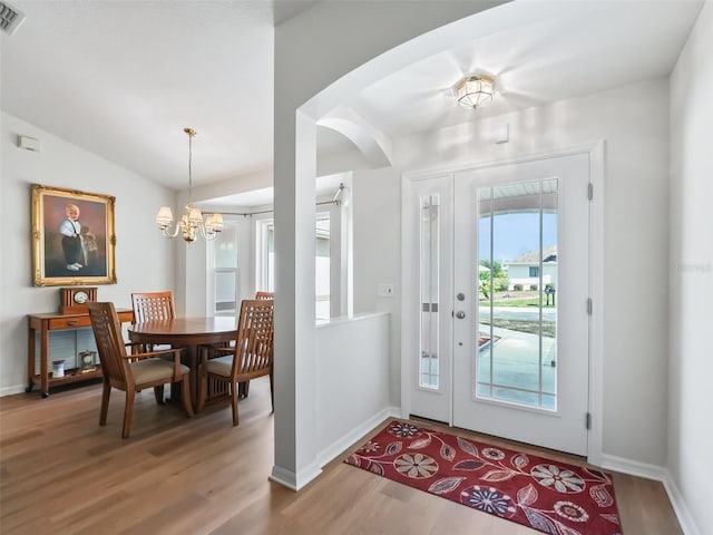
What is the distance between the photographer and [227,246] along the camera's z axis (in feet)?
17.8

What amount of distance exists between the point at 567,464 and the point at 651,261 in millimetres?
1395

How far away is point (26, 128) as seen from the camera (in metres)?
3.81

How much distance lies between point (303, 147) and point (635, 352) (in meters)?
2.41

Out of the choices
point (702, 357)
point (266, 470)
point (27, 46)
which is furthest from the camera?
point (27, 46)

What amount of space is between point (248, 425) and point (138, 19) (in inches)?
118

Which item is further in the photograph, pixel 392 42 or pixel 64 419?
pixel 64 419

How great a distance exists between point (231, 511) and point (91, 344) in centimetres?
360

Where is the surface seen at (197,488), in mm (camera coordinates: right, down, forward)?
(-914, 1273, 2051)

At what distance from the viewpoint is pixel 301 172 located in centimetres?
213

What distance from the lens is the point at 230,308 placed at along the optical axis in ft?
18.0

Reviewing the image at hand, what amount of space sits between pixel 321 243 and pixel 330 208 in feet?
2.32

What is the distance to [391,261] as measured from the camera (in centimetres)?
317

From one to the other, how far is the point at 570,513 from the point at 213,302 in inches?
193

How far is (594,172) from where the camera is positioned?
2348 millimetres

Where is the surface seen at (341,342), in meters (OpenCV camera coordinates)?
(-0.11, 0.54, 2.55)

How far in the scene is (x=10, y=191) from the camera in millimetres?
3738

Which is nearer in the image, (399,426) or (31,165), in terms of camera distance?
(399,426)

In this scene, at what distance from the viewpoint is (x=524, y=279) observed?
8.58ft

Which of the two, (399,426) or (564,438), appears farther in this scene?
(399,426)

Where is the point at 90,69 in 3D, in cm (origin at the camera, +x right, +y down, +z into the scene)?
(-212, -158, 284)

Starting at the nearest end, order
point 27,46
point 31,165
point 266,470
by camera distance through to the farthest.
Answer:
point 266,470, point 27,46, point 31,165

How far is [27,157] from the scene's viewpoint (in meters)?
3.84
